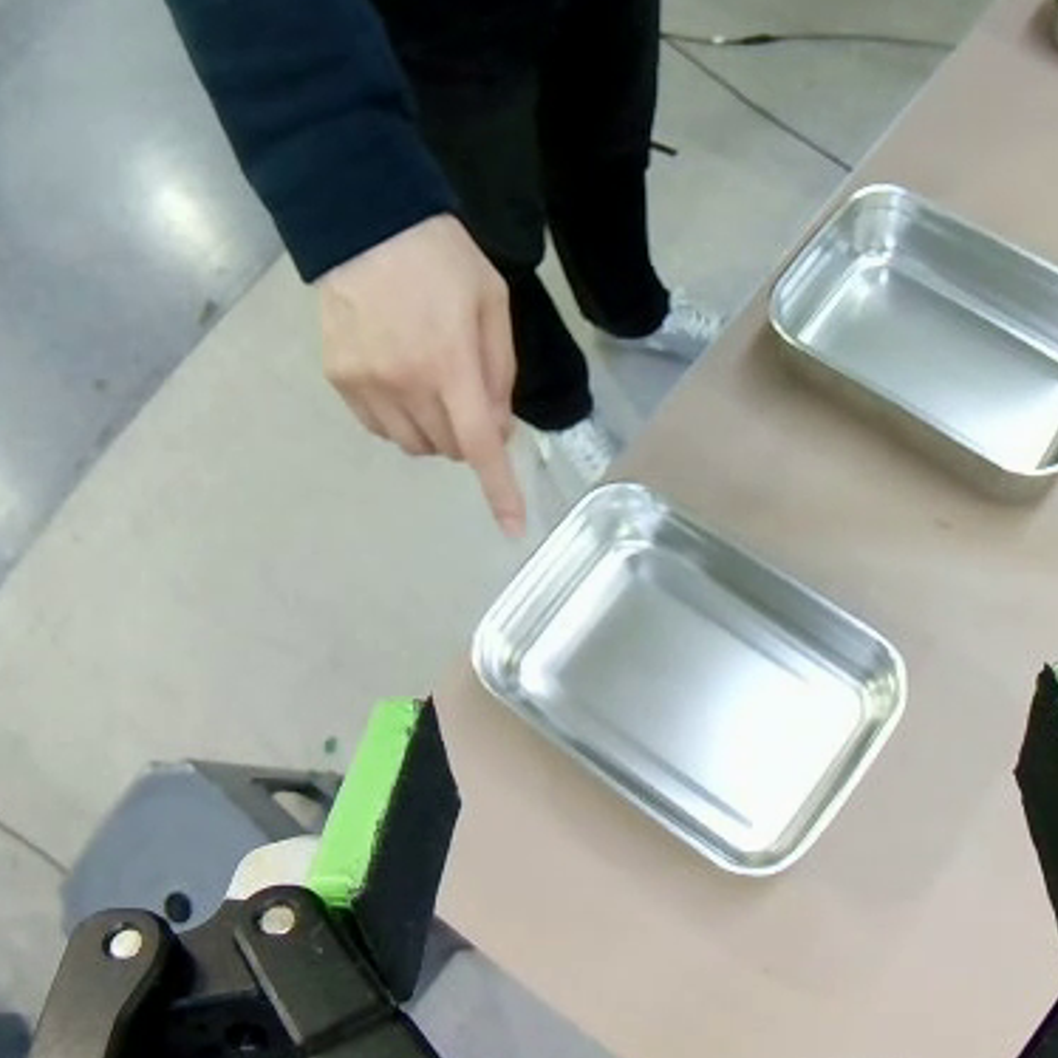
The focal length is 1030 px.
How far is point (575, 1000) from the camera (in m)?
0.443
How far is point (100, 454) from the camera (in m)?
1.680
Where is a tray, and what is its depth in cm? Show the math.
Position in the image: (691, 671)
Endpoints: (609, 781), (770, 566)
Size in pixels = sqrt((770 - 609)^2 + (781 - 566)^2) = 269 px
Physical size ≈ 13.1 cm
Distance from the camera = focal length * physical size / size in pixels = 1030 * 13.1 / 269 = 50.2 cm
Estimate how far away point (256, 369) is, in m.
1.728
